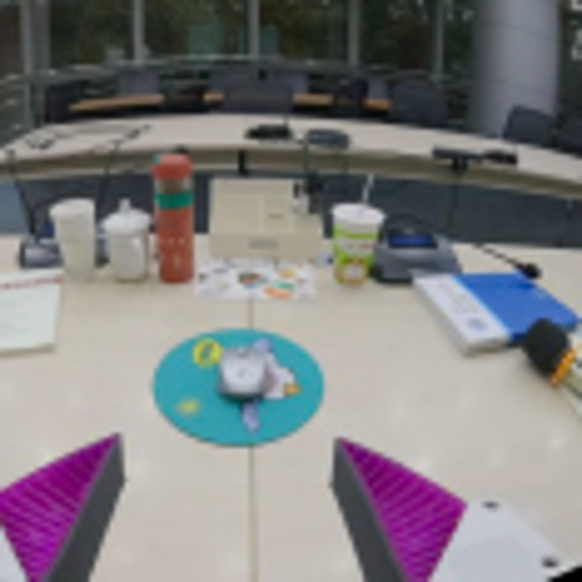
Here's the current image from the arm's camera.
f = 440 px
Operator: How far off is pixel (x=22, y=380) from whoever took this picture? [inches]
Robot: 19.8 inches
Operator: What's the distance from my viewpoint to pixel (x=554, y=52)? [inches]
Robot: 125.7 inches
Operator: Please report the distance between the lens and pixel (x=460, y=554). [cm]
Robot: 8.2 centimeters
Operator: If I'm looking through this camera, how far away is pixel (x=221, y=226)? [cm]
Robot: 85.3 centimeters
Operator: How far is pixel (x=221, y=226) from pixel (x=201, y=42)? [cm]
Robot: 463.2 centimeters
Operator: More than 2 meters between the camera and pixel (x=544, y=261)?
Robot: No
